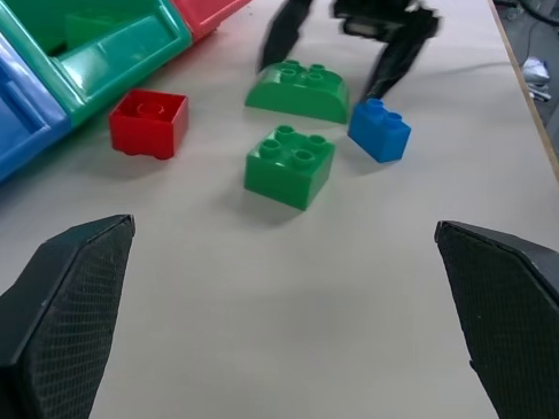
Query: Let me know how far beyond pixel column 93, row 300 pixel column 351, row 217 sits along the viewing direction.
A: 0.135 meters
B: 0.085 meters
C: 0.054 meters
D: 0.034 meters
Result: A
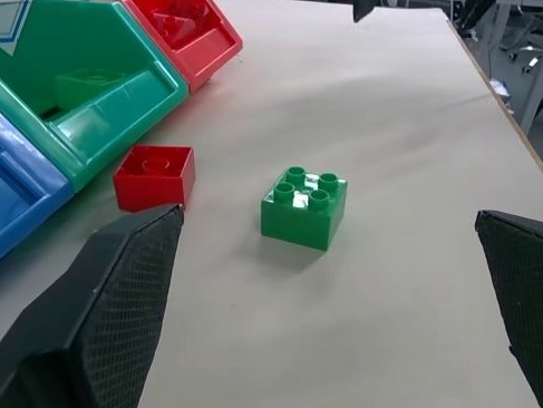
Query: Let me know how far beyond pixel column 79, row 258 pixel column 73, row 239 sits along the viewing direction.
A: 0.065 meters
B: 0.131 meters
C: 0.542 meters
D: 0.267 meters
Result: B
